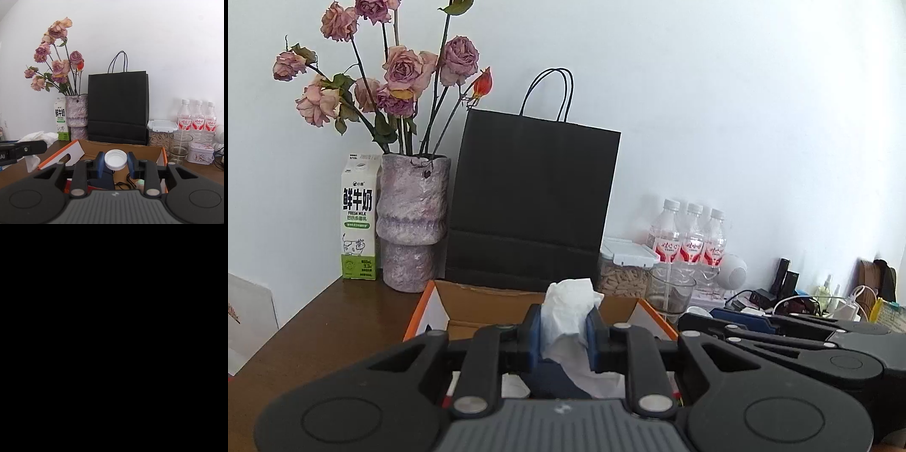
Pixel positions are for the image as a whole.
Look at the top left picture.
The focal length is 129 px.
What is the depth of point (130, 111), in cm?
47.9
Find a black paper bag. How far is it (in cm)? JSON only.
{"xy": [118, 107], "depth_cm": 49.5}
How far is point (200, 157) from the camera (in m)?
0.391
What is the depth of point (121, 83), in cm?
47.1
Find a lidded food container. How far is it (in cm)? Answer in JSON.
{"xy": [161, 132], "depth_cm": 45.8}
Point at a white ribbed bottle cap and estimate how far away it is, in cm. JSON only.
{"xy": [116, 159], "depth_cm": 11.9}
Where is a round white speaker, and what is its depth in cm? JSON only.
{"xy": [222, 136], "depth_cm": 39.9}
